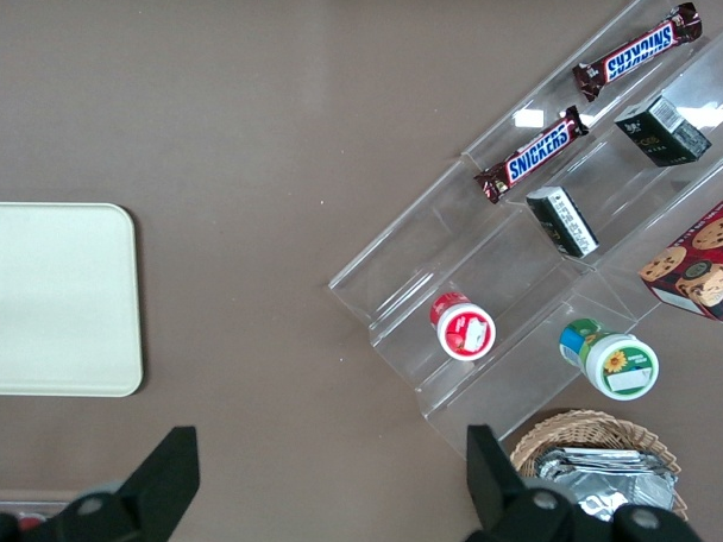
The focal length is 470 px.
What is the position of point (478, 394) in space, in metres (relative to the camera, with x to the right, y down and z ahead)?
(0.132, 0.139, 0.531)

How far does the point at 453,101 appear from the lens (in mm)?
572

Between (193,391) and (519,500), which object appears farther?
(193,391)

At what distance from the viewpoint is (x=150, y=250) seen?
61.2cm

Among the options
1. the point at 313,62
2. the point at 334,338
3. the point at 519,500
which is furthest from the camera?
the point at 334,338

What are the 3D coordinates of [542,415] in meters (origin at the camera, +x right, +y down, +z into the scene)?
(0.242, 0.193, 0.631)

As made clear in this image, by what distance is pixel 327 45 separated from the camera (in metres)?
0.566

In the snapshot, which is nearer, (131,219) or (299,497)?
(131,219)

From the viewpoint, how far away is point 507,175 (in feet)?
1.631

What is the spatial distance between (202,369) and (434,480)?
0.349m

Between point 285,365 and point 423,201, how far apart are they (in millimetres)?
281

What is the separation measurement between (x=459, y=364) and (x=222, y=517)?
1.341ft

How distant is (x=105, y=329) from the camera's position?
62.8cm

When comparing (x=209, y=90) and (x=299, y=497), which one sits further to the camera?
(x=299, y=497)

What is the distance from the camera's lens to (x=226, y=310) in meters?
0.621

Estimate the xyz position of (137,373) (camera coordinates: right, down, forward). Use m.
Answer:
(-0.299, 0.137, 0.636)

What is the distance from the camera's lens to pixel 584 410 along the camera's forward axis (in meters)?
0.618

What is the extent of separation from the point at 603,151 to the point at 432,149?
20.5 centimetres

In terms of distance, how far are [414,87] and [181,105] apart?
0.942 ft

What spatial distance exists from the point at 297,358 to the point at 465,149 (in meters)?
0.344

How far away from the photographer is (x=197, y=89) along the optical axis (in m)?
0.581

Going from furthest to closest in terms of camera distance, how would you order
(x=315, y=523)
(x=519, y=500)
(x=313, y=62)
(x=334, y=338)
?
(x=315, y=523)
(x=334, y=338)
(x=313, y=62)
(x=519, y=500)

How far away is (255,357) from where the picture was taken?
2.067 feet
